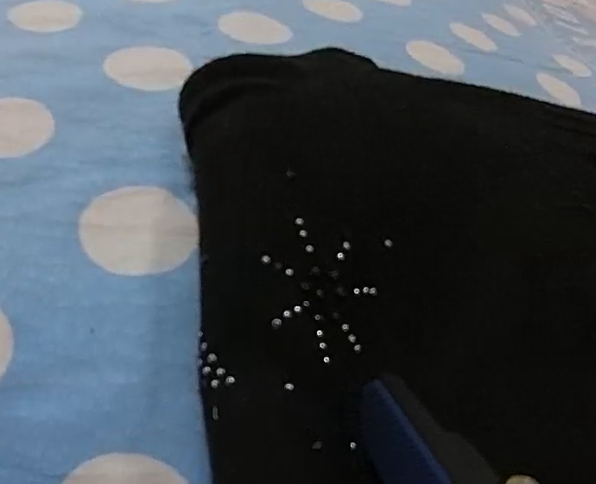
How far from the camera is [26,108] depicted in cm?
14.9

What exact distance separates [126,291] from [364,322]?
0.189ft

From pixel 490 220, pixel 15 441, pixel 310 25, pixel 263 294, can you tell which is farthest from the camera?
pixel 310 25

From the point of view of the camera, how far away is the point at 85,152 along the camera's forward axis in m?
0.145

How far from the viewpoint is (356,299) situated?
0.125 meters

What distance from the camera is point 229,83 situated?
0.485 feet

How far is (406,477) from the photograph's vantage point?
9.3 cm

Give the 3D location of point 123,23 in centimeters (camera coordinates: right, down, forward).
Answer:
(-6.7, -9.0, 19.5)

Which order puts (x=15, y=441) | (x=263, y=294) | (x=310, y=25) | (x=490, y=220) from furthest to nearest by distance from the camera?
(x=310, y=25) → (x=490, y=220) → (x=263, y=294) → (x=15, y=441)

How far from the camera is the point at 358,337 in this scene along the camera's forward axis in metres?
0.121

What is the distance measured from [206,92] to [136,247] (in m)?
0.050

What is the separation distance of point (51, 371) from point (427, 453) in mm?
81

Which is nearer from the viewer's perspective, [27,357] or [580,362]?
[27,357]

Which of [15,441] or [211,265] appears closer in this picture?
[15,441]

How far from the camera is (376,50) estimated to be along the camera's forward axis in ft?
0.751

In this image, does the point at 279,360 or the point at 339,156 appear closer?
the point at 279,360

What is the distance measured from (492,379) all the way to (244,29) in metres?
0.167

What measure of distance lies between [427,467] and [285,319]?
0.048 metres

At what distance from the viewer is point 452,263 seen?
13.4 centimetres

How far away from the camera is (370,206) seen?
0.134 m

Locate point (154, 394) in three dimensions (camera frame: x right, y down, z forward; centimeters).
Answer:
(-3.1, 3.4, 11.2)

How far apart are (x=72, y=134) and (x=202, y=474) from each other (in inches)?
4.18

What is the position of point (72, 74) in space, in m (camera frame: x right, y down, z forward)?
(-0.076, -0.059, 0.165)
